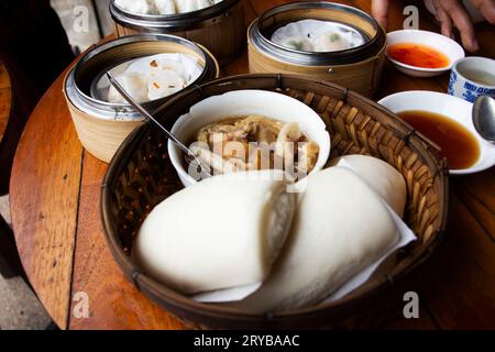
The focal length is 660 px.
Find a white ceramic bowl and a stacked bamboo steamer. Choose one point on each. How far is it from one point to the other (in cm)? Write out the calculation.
White ceramic bowl: pixel (243, 109), depth ~ 54.1 cm
Stacked bamboo steamer: pixel (120, 116), depth ~ 51.8 cm
Gap across the image ~ 9.8 cm
Depth gap = 54.1 - 51.8 = 2.3 cm
Straight-line distance = sqrt(gap across the image**2 + depth gap**2) = sqrt(9.8**2 + 2.3**2) = 10.1 cm
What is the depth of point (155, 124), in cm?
49.5
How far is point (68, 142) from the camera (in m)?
0.581
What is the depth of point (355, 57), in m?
0.561
